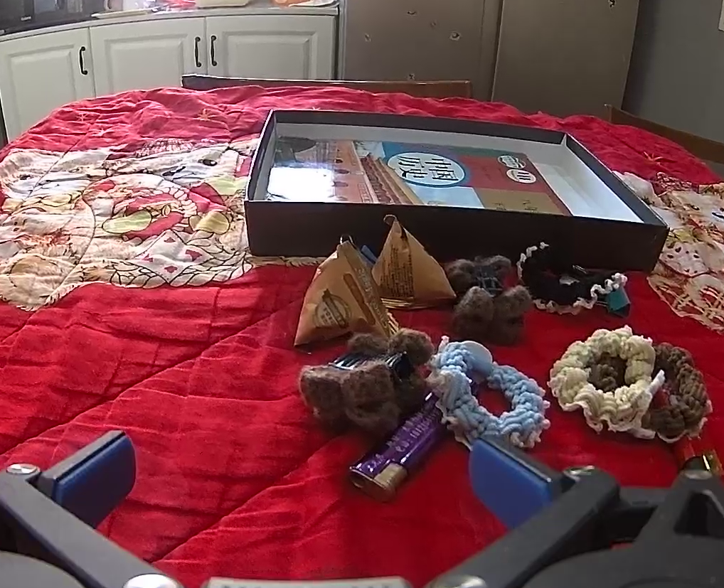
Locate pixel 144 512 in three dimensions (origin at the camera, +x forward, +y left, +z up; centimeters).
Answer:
(19.0, 8.8, -9.0)

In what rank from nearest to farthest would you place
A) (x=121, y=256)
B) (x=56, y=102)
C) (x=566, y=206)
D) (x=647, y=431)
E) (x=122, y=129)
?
1. (x=647, y=431)
2. (x=121, y=256)
3. (x=566, y=206)
4. (x=122, y=129)
5. (x=56, y=102)

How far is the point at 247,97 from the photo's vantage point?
664 millimetres

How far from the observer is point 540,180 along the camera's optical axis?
19.41 inches

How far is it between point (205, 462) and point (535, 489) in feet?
0.52

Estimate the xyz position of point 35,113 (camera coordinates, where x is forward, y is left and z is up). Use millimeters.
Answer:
(1741, 1285, 743)

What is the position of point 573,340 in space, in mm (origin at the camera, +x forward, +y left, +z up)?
(306, -130, -28)

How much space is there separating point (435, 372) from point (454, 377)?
0.52 inches

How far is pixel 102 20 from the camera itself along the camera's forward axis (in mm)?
1572

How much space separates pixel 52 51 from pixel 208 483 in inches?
80.36

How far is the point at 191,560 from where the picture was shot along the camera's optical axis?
176 millimetres

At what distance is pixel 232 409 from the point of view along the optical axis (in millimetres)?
242

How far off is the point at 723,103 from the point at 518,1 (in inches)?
25.61

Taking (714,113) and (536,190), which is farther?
(714,113)

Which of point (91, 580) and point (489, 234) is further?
point (489, 234)

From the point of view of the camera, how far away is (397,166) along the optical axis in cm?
48.7

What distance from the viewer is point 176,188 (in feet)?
1.42

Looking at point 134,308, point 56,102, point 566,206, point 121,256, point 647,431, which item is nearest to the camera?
point 647,431

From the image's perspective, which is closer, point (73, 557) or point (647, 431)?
point (73, 557)

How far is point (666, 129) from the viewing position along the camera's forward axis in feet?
2.83

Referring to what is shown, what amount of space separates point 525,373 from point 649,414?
7.4 centimetres

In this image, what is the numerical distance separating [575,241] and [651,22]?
4.999 feet

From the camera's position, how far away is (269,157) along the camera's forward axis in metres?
0.47
